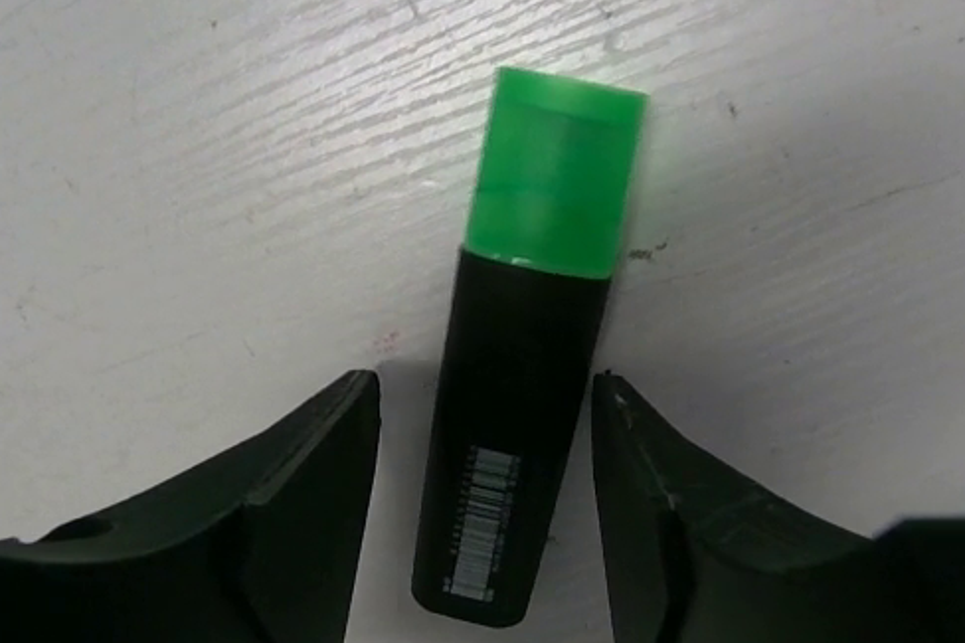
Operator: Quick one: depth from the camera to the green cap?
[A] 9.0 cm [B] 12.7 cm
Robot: [B]
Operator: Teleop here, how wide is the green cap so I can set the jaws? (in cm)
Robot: 2.6 cm
